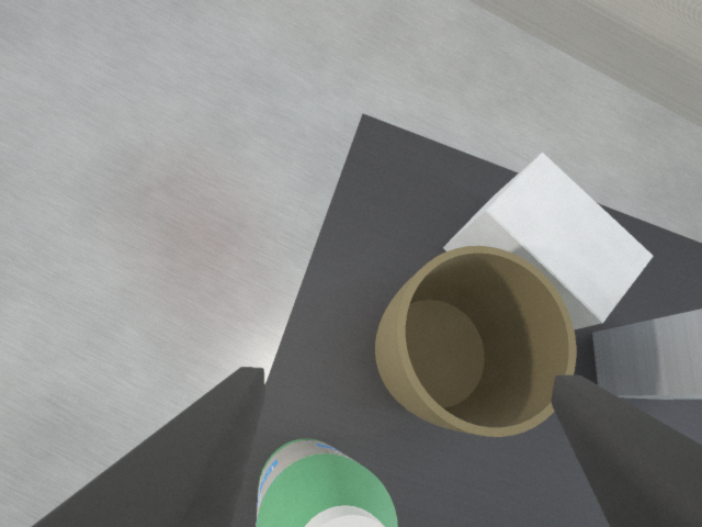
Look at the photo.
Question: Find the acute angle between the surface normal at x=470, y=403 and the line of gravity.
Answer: 77 degrees

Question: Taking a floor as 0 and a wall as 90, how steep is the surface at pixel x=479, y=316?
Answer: 78 degrees

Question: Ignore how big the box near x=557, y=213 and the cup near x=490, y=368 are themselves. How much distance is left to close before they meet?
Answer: 1.3 cm

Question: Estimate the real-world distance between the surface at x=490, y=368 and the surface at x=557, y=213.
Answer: 10.0 cm

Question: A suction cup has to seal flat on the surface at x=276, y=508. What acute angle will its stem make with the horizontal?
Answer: 22 degrees

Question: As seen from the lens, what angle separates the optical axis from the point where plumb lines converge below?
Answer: 19 degrees

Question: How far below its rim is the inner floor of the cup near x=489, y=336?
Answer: 7.7 cm

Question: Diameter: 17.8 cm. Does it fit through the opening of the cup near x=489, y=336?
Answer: no

